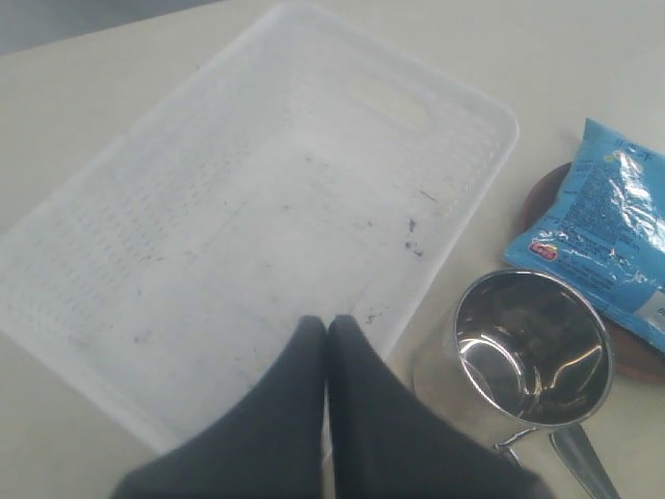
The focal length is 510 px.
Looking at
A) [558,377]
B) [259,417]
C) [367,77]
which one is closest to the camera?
[259,417]

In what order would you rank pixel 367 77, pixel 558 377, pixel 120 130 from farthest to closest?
pixel 120 130, pixel 367 77, pixel 558 377

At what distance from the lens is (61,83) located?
35.0cm

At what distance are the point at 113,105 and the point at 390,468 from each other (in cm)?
34.5

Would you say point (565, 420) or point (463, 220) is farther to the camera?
point (463, 220)

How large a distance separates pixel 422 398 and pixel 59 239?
192 mm

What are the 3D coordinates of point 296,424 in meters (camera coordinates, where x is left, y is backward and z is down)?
(0.005, -0.071, 0.027)

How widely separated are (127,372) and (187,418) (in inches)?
1.57

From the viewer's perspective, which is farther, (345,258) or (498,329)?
(345,258)

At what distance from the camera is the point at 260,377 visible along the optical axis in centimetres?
27.1

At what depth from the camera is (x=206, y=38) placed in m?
0.385

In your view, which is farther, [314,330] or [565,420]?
[565,420]

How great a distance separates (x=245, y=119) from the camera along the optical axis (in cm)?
30.5

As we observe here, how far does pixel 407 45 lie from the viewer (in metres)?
0.409

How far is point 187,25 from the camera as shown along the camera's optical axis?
39.0 cm

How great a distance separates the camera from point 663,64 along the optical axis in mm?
431

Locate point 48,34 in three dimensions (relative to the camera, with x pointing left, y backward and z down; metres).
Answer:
(0.355, -0.649, -0.241)

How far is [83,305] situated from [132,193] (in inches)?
2.57

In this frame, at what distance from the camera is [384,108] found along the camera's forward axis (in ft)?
0.988

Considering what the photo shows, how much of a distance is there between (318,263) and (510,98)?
20.8 centimetres

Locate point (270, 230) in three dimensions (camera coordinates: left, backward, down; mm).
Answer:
(37, -311, 2)

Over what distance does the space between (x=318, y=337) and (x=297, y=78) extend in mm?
240

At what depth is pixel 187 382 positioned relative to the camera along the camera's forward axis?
0.267 meters
